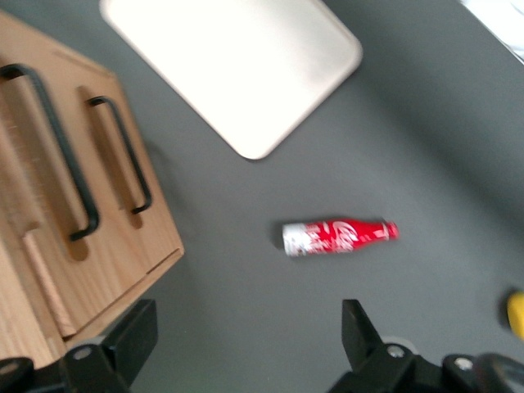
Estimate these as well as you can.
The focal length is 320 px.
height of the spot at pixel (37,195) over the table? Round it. 0.30 meters
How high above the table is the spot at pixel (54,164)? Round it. 0.26 meters
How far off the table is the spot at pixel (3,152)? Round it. 0.31 meters
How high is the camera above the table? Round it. 0.56 meters
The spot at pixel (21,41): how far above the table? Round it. 0.22 meters
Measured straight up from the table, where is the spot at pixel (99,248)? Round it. 0.24 meters
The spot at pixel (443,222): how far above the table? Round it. 0.00 meters
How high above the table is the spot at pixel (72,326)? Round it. 0.32 meters
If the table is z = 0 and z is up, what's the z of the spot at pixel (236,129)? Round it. 0.00 meters
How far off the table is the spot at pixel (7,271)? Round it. 0.35 meters
